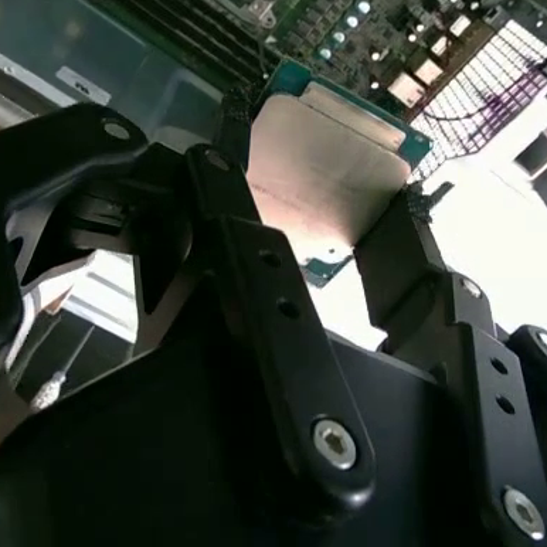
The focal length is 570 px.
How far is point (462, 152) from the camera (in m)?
0.297
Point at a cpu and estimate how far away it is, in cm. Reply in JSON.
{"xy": [326, 160], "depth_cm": 14.4}
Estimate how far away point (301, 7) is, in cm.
38.8
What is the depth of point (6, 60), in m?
0.259
